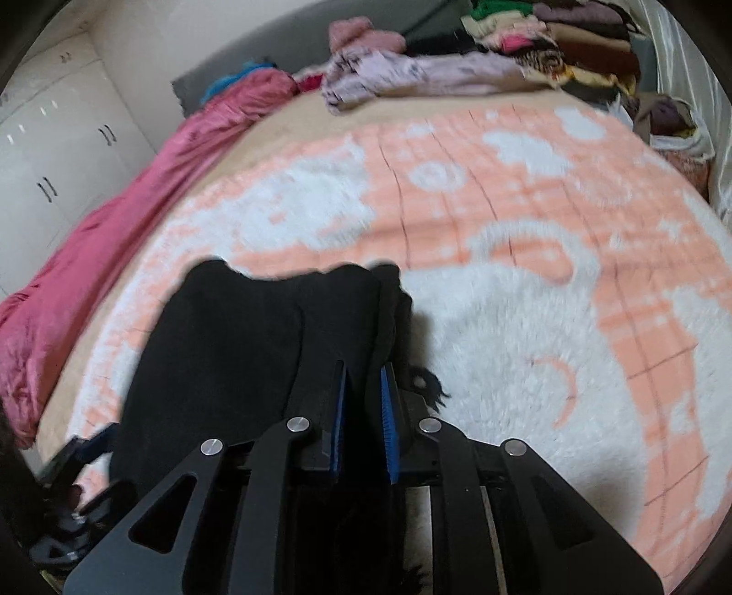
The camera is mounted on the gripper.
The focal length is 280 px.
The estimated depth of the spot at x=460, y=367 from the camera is 15.0 cm.
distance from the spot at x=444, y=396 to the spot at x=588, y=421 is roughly 8.5 cm
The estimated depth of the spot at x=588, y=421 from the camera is 10.0 cm.
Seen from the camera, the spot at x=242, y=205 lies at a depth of 39.0 cm.
